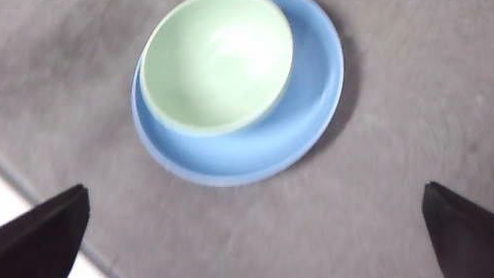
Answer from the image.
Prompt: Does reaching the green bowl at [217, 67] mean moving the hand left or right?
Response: left

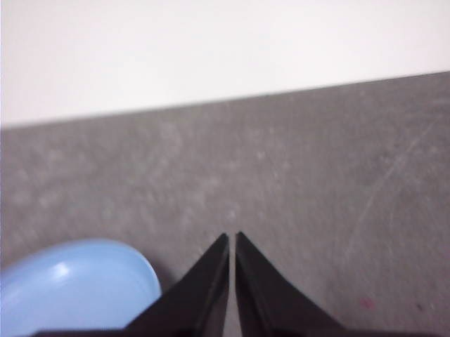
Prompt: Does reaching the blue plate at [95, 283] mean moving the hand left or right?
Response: left

